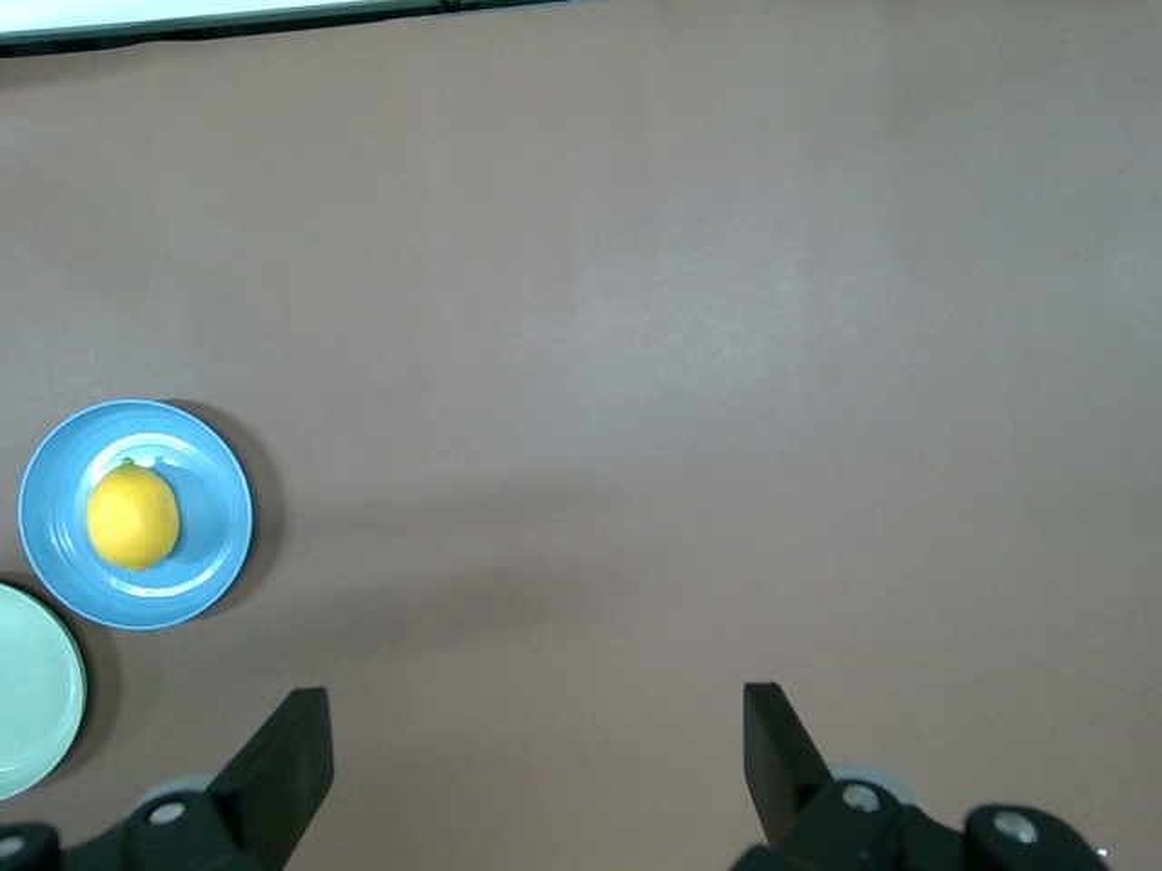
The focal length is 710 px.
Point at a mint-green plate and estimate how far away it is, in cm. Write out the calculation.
Location: (42, 672)
Opposite edges: (42, 605), (42, 777)
Span in the image = 777 - 605 = 172 px
Real span ≈ 15.3 cm
Distance from the camera = focal length * real span / span in the image = 710 * 15.3 / 172 = 63.2 cm
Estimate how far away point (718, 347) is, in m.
0.608
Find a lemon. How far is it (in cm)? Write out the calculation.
Location: (131, 516)
Opposite edges: (98, 484), (167, 553)
Span in the image = sqrt((167 - 98)^2 + (553 - 484)^2) = 98 px
Real span ≈ 7.7 cm
Distance from the camera = focal length * real span / span in the image = 710 * 7.7 / 98 = 55.8 cm
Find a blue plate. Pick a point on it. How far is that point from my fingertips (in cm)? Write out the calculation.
Where the fingertips would meet: pixel (539, 694), depth ≈ 16.4 cm
Blue plate: pixel (158, 436), depth ≈ 60.9 cm
Ahead = object depth - fingertip depth = 60.9 - 16.4 = 44.5 cm
Right of the fingertips ≈ -36.1 cm
Down from the fingertips ≈ -6.2 cm
Distance = sqrt(ahead^2 + right^2 + down^2) = sqrt(44.5^2 + (-36.1)^2 + (-6.2)^2) = 57.6 cm
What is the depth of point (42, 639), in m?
0.614
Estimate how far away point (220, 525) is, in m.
0.612
